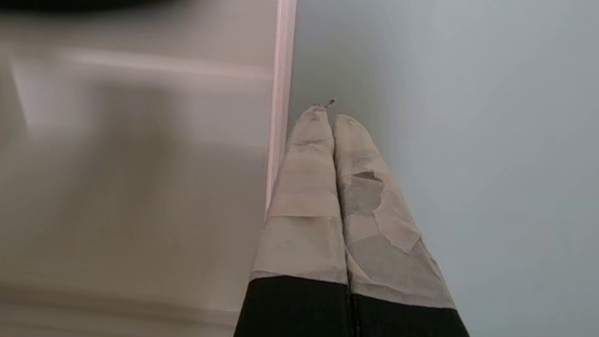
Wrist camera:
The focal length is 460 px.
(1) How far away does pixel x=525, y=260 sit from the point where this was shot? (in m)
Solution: 0.629
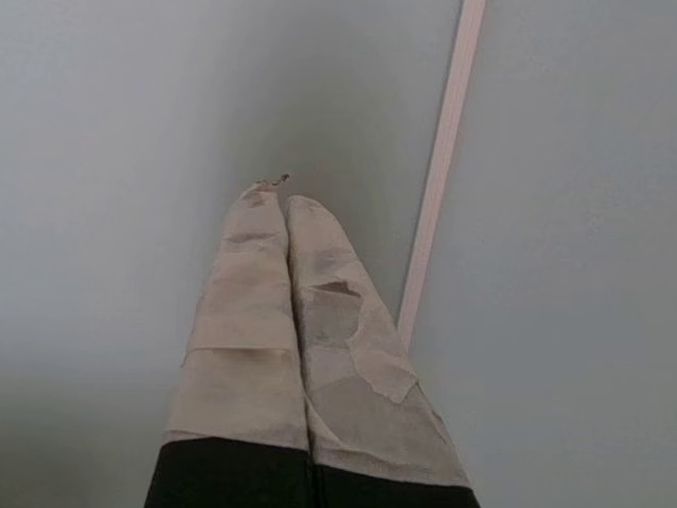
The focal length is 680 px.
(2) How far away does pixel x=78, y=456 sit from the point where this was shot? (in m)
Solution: 0.644
